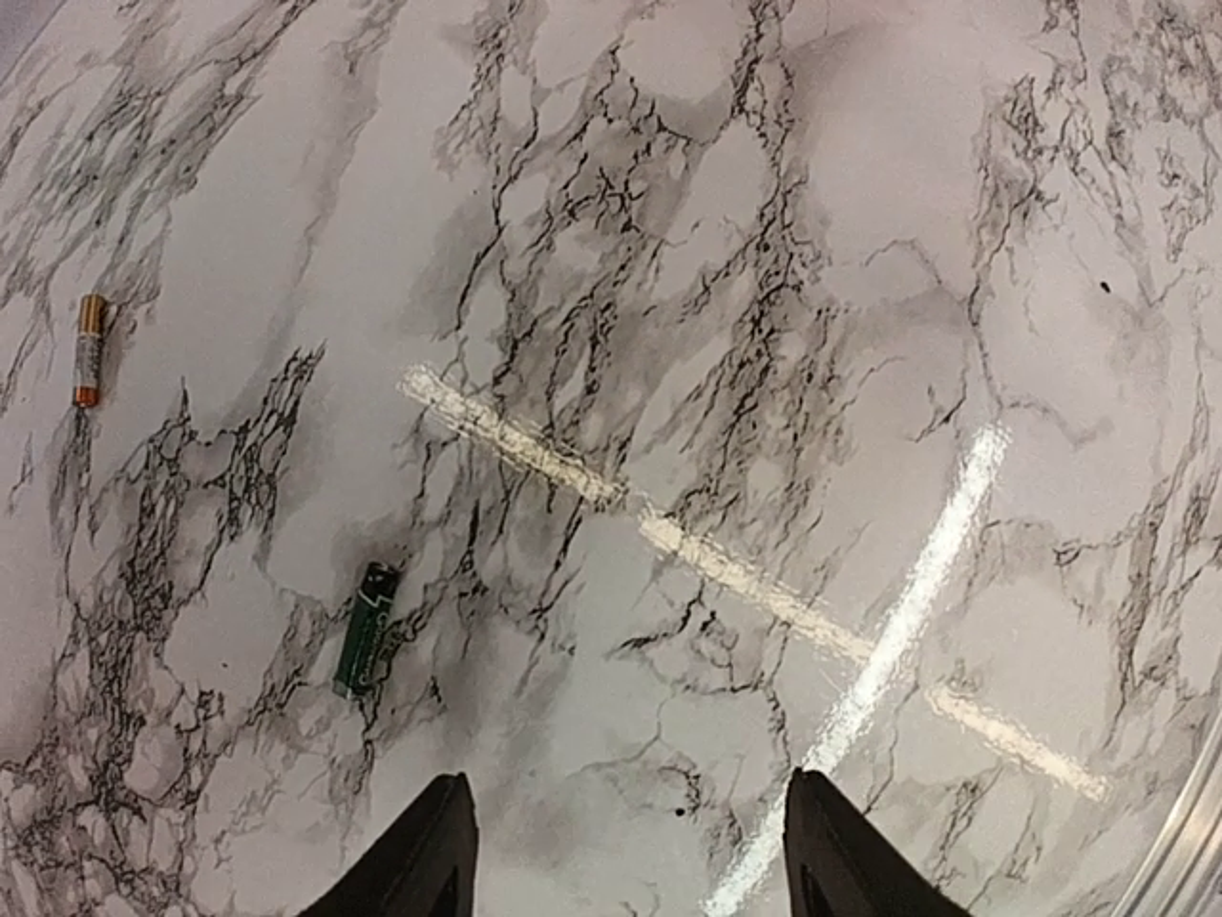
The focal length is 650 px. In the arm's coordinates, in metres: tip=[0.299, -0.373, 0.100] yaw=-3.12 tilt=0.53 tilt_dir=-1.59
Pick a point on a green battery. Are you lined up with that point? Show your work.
Green battery: at (375, 597)
Going straight down, the gripper lands at: (625, 687)
Gap right in the picture ≈ -0.072 m
Gap up in the picture ≈ 0.028 m
Picture right, in the arm's axes = (cos(yaw), sin(yaw)) = (cos(-3.12), sin(-3.12)) = (-1.000, -0.022)
Picture up, in the arm's axes = (-sin(yaw), cos(yaw)) = (0.022, -1.000)
Move = gap right * picture right + gap up * picture up = -0.072 * (-1.000, -0.022) + 0.028 * (0.022, -1.000) = (0.073, -0.026) m
New position = tip + move = (0.299, -0.373) + (0.073, -0.026) = (0.372, -0.399) m
Distance to move = sqrt(0.073^2 + (-0.026)^2) = 0.077 m
Lined up (within 0.02 m)? 0.077 >= 0.02, so no
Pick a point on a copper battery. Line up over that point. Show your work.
Copper battery: at (86, 392)
Going straight down, the gripper lands at: (625, 687)
Gap right in the picture ≈ -0.199 m
Gap up in the picture ≈ 0.096 m
Picture right, in the arm's axes = (cos(yaw), sin(yaw)) = (cos(-3.12), sin(-3.12)) = (-1.000, -0.022)
Picture up, in the arm's axes = (-sin(yaw), cos(yaw)) = (0.022, -1.000)
Move = gap right * picture right + gap up * picture up = -0.199 * (-1.000, -0.022) + 0.096 * (0.022, -1.000) = (0.201, -0.092) m
New position = tip + move = (0.299, -0.373) + (0.201, -0.092) = (0.500, -0.465) m
Distance to move = sqrt(0.201^2 + (-0.092)^2) = 0.221 m
Already lined up (within 0.02 m)? 0.221 >= 0.02, so no
